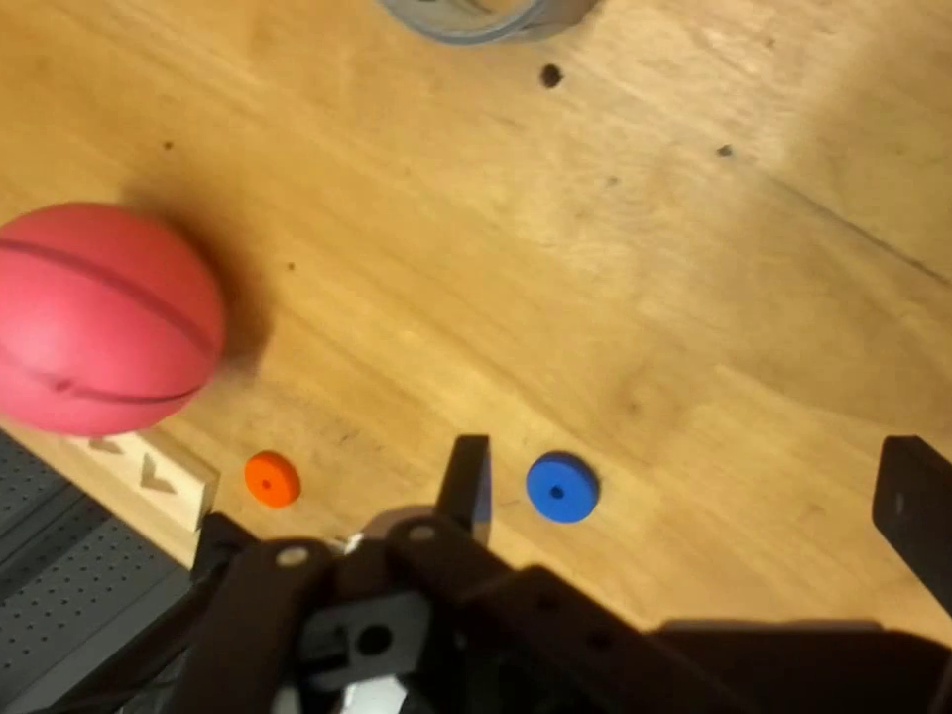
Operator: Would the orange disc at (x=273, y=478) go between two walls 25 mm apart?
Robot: no
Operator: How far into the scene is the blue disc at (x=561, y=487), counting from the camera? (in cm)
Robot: That's 36.9 cm.
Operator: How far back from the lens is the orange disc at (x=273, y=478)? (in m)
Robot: Estimated at 0.455 m.
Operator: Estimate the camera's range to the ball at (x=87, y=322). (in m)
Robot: Roughly 0.326 m from the viewpoint.
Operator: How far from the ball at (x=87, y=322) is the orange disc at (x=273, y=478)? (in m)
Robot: Roughly 0.161 m.
